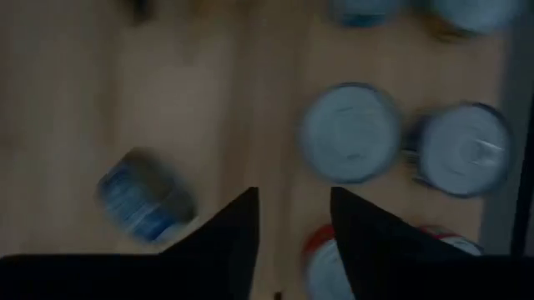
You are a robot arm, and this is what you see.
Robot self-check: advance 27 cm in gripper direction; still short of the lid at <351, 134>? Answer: No.
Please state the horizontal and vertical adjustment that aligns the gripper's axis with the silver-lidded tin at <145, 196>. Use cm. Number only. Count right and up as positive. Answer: [-10.8, -5.4]
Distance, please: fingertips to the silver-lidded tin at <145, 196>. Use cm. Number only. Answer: 15.3
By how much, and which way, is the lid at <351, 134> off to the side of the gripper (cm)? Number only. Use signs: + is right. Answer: 6.1
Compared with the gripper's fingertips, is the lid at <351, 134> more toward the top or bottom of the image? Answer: Top.
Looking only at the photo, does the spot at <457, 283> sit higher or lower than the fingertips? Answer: Lower.
